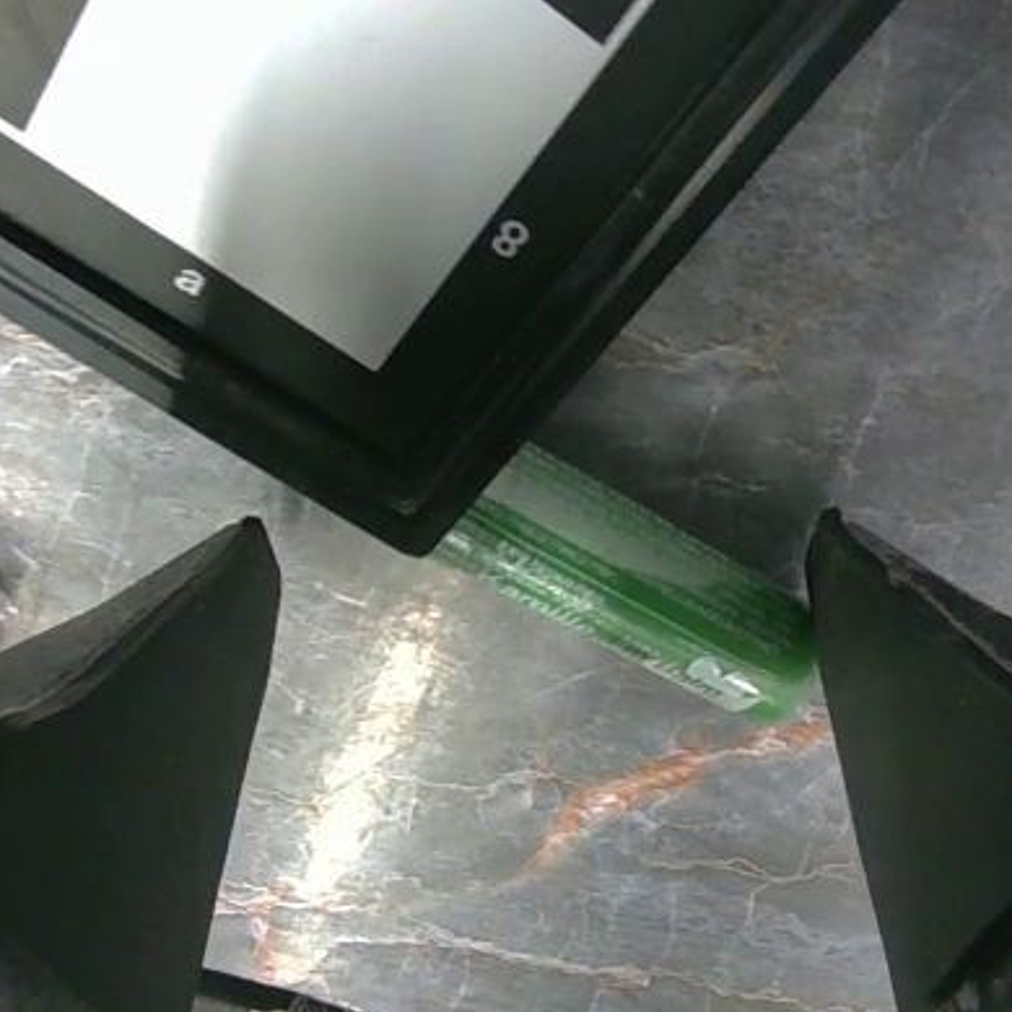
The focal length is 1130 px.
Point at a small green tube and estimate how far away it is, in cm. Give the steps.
Pixel: (554, 538)
Edges: (610, 644), (671, 526)
Size in pixels = sqrt((671 - 610)^2 + (644 - 526)^2) = 133 px
Actual size ≈ 1.7 cm
Depth = focal length * actual size / size in pixels = 1130 * 1.7 / 133 = 14.4 cm
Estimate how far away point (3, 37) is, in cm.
9.1
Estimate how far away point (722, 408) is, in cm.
14.7
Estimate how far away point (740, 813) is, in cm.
18.4
